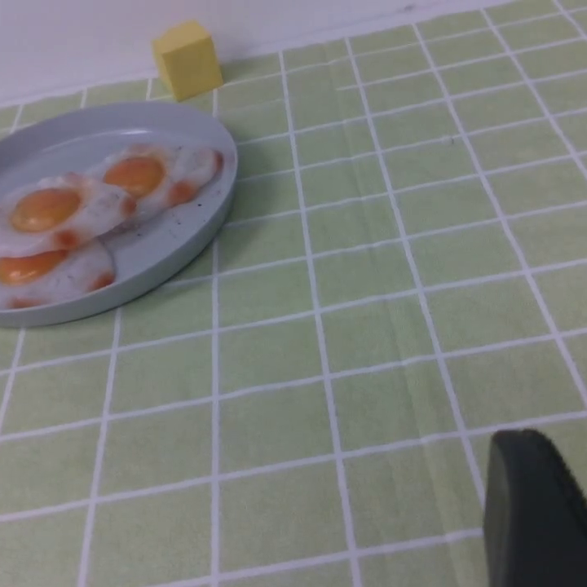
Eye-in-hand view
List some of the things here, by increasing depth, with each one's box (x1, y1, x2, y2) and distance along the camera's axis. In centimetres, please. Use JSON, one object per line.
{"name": "fried egg", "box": [90, 143, 223, 223], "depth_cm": 42.3}
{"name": "yellow block", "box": [152, 20, 223, 101], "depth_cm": 48.8}

